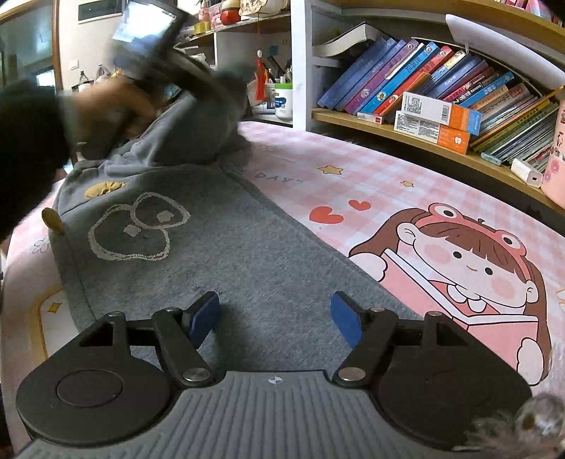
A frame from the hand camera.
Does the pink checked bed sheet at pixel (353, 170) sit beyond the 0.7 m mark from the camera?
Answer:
No.
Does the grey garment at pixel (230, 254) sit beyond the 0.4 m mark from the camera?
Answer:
No.
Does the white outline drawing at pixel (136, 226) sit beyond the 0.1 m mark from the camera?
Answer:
Yes.
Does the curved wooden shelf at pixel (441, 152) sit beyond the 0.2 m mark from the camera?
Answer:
Yes.
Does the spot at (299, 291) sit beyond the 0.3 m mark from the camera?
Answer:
No.
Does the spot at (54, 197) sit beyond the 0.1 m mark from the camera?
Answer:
Yes.
